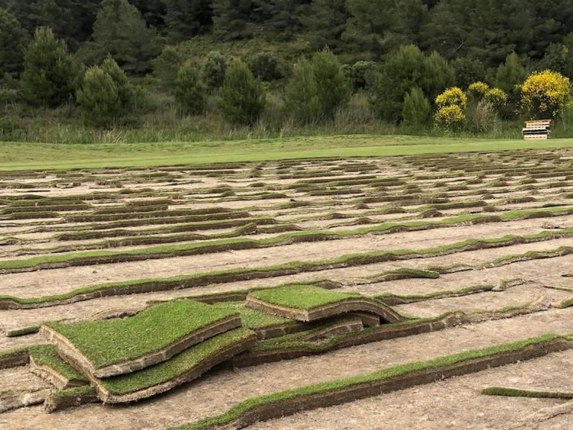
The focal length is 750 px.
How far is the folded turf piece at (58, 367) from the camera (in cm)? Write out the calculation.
Endpoints: (32, 347), (74, 387)
Actual size ~ 34.3 cm
Apparent size = sqrt((74 - 32)**2 + (387 - 347)**2) = 58 px
Depth = focal length * actual size / apparent size = 750 * 34.3 / 58 = 443.5 cm
